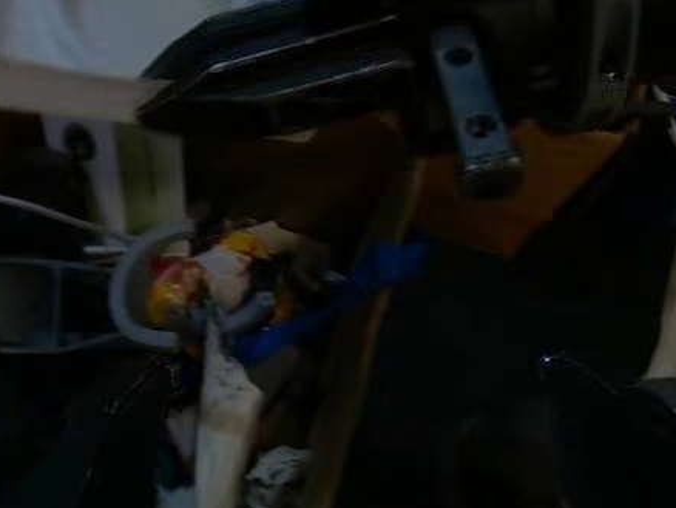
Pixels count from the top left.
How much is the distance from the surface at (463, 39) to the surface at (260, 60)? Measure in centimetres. about 4.9 centimetres
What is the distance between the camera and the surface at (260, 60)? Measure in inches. about 6.1 inches
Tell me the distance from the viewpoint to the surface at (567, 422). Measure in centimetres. about 10.2 centimetres
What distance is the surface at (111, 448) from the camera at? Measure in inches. about 3.1 inches
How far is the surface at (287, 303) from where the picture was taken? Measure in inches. about 14.3 inches
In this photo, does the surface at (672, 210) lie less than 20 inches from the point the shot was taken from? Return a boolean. false
